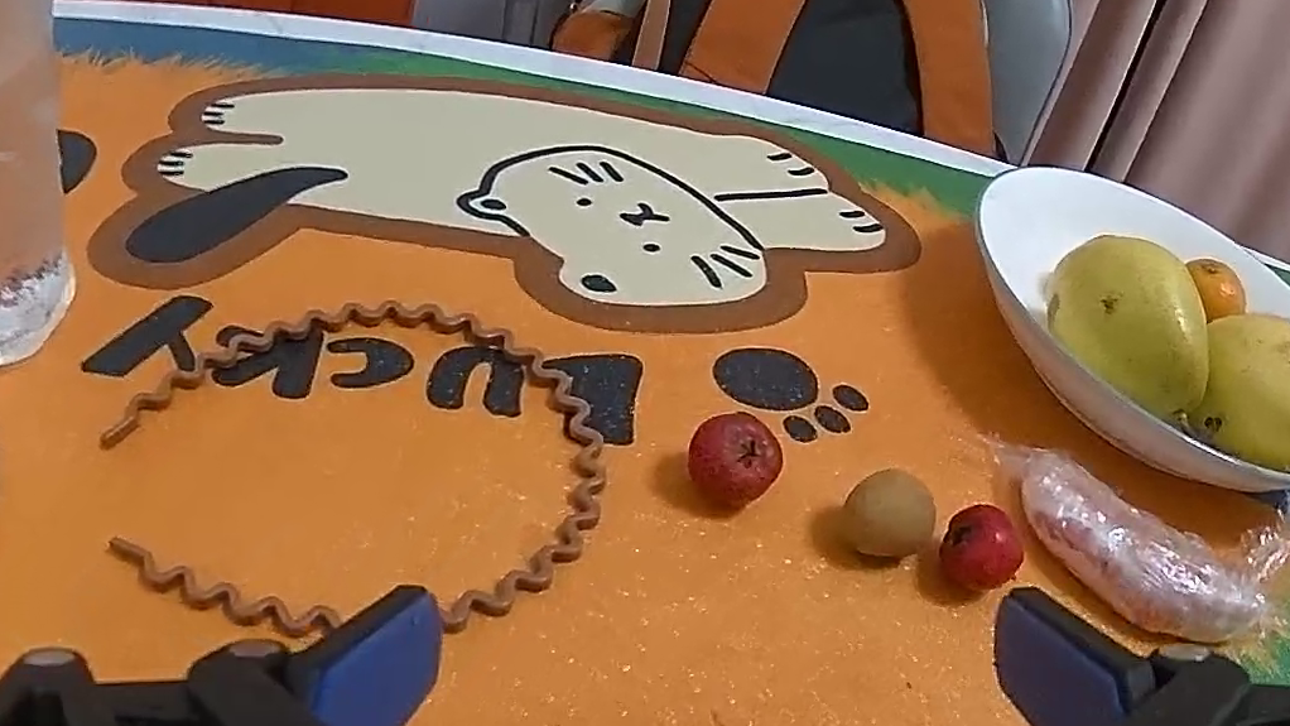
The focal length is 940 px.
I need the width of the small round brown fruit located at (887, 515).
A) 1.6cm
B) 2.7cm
B
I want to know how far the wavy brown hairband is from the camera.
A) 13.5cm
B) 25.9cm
B
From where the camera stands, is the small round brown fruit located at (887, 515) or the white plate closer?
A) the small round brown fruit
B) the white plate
A
